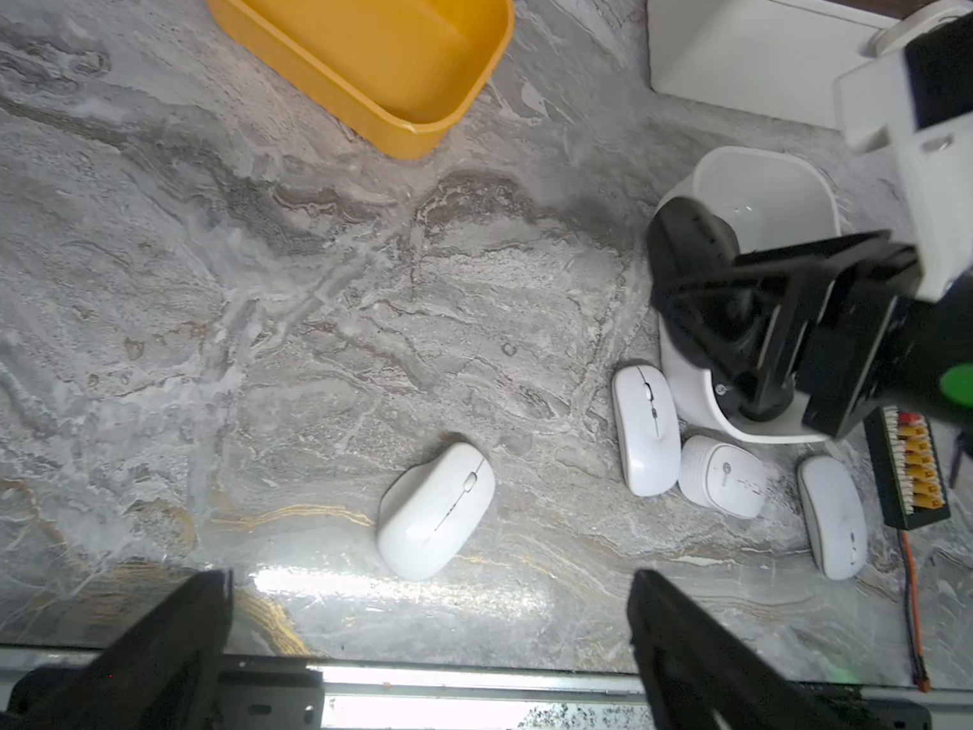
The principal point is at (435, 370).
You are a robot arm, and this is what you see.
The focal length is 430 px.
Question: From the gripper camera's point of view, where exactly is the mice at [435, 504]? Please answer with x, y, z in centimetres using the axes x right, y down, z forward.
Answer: 0.4, 10.4, 32.4

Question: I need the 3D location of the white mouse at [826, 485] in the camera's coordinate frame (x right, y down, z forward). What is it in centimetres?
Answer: 39.5, 11.9, 42.5

